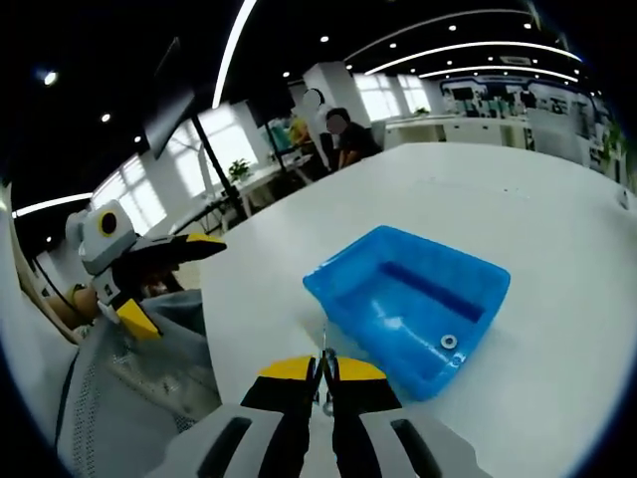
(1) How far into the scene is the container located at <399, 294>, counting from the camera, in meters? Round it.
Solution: Looks like 0.22 m.
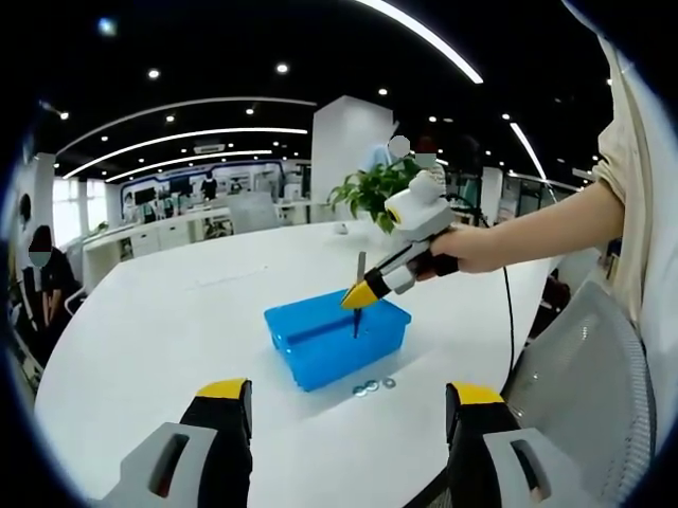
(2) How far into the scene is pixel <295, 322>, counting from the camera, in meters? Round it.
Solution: Looks like 0.31 m.
